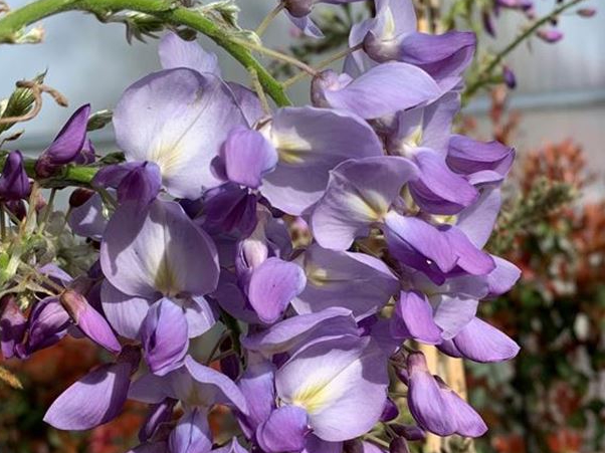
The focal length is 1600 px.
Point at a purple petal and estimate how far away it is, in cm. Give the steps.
Location: (177, 127)
Opposite edges: (155, 73), (202, 193)
Span in pixels = √((202 - 155)² + (193 - 73)²) = 129 px
Actual span ≈ 2.4 cm
Depth = focal length · actual span / span in pixels = 1600 · 2.4 / 129 = 29.8 cm
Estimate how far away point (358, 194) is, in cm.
29.3
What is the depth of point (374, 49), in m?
0.312
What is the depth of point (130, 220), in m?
0.295
